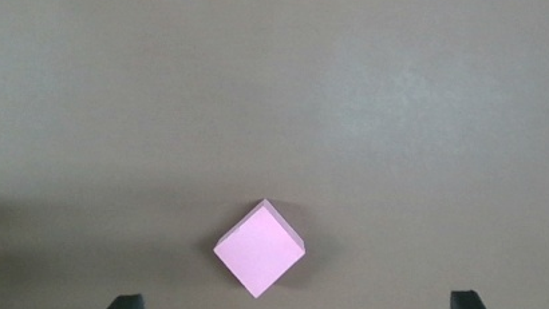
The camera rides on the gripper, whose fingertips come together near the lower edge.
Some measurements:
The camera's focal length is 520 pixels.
How far is it from the fingertips to the pink block at pixel (260, 248)? (in cm) Reply in plain English. Distance from the claw tips to the pink block at pixel (260, 248) is estimated at 32 cm.
